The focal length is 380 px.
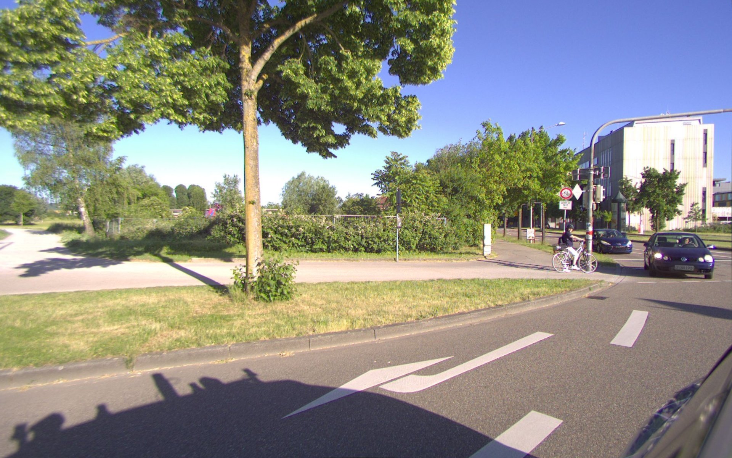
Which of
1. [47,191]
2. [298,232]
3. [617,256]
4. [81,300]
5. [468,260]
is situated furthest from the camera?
[47,191]

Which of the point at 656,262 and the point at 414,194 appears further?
the point at 414,194

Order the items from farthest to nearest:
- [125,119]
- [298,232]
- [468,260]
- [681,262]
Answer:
[298,232] → [468,260] → [681,262] → [125,119]

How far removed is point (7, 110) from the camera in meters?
4.81

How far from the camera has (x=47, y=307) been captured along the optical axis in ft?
21.1

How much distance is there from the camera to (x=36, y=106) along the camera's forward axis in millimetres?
5268

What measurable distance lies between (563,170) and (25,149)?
126 feet

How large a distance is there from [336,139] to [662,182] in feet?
235

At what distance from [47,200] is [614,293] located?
38.7 metres

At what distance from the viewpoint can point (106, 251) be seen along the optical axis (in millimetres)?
14781

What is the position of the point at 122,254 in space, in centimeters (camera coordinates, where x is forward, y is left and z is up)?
(1386, 873, -106)

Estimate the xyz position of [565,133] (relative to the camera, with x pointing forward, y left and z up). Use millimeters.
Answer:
(27264, -14711, 6339)

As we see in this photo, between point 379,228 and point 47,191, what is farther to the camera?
point 47,191

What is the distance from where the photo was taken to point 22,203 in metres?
59.2

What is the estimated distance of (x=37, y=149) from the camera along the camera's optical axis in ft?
89.4

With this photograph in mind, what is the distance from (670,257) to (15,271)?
62.9ft

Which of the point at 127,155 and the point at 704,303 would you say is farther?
the point at 127,155

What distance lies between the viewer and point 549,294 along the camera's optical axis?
823 centimetres

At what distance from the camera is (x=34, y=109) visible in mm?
5125

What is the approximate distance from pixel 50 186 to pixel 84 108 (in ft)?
90.8

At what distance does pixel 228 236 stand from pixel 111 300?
12758 mm

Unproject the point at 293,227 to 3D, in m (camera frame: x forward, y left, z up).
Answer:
(18.62, 3.31, -0.13)

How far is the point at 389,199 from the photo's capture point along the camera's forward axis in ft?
72.8
